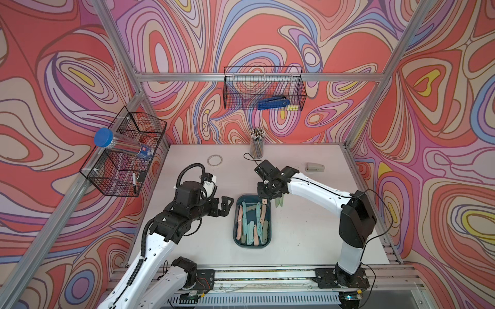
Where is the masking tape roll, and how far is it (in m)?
(222, 160), 1.147 m
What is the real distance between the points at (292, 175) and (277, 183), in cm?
5.7
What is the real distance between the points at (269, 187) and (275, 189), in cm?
8.4
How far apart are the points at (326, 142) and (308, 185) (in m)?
0.815
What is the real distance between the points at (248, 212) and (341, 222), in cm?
51.0
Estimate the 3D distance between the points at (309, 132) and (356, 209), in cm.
75.7
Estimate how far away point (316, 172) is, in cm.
108.0
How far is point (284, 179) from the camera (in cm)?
60.8
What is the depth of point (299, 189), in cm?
57.8
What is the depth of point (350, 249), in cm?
55.6
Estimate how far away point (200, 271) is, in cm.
76.9
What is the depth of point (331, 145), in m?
1.248
